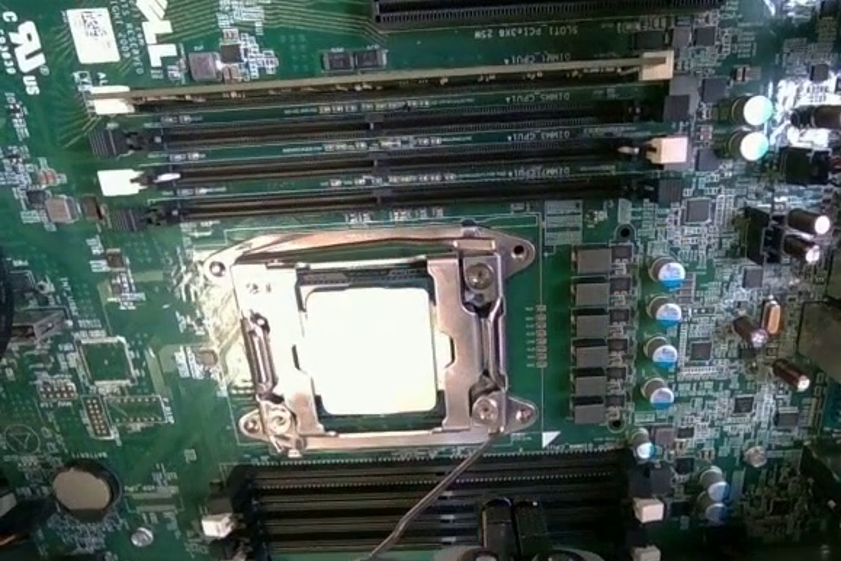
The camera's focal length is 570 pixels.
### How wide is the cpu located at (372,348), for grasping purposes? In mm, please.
~43 mm

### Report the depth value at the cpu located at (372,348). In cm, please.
~17.9 cm

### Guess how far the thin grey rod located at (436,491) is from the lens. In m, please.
~0.201 m

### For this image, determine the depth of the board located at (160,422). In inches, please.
~7.8 in

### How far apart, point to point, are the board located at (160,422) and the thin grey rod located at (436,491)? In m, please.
~0.100 m

